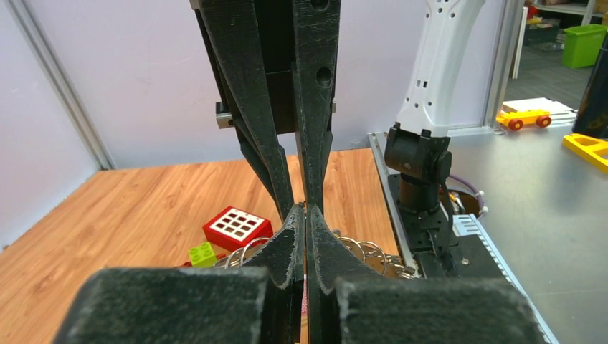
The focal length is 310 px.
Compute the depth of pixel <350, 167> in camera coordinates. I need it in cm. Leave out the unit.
67.2
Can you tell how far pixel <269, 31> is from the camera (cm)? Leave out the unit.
14.5
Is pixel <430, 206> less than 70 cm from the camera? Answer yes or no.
yes
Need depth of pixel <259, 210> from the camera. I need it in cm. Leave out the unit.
58.3
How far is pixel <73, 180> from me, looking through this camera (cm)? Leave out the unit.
76.3
